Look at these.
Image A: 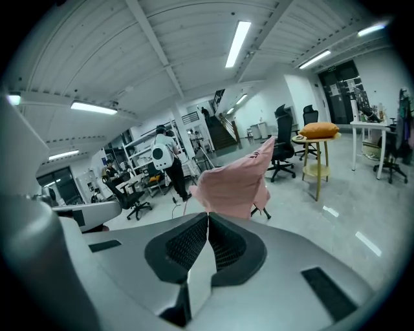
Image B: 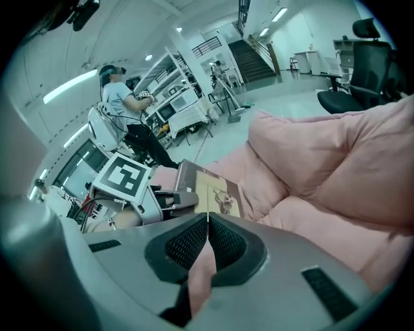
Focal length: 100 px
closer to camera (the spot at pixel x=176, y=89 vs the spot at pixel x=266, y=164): The spot at pixel x=266, y=164.
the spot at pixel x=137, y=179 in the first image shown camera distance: 8 ft.
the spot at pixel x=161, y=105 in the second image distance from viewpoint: 7 ft.
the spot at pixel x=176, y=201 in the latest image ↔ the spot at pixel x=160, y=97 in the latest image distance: 10 ft.
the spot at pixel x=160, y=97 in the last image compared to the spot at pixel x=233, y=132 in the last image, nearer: The spot at pixel x=233, y=132 in the last image.
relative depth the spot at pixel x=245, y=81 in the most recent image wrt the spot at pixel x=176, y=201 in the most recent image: 9 ft.
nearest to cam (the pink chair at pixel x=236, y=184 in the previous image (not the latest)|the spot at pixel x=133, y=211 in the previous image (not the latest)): The pink chair at pixel x=236, y=184 in the previous image (not the latest).
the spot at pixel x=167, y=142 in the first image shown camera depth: 5 ft.
